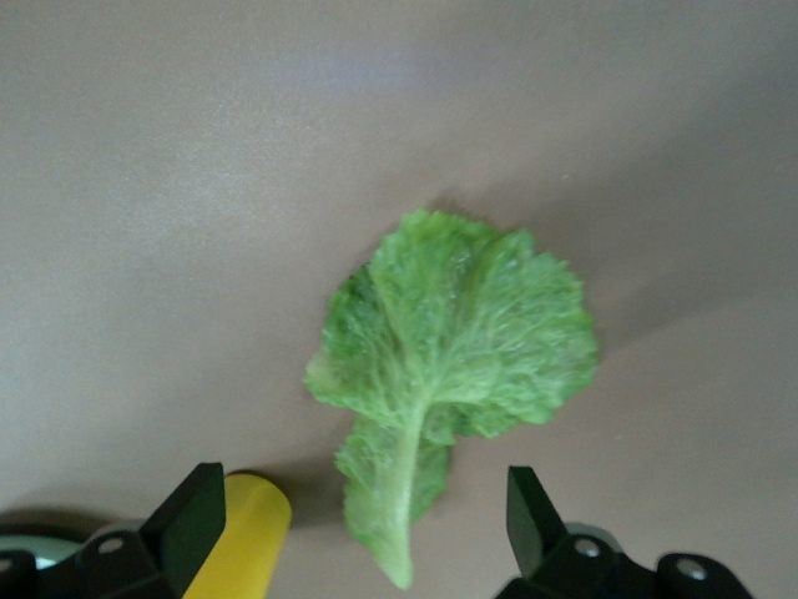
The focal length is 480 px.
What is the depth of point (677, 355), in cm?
21.5
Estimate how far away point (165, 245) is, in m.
0.209
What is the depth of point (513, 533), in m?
0.139
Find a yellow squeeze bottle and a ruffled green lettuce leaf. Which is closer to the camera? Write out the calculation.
Yellow squeeze bottle: at (248, 538), depth: about 22.7 cm
Ruffled green lettuce leaf: at (455, 338), depth: about 19.8 cm
Depths: 19.8 < 22.7
Answer: ruffled green lettuce leaf
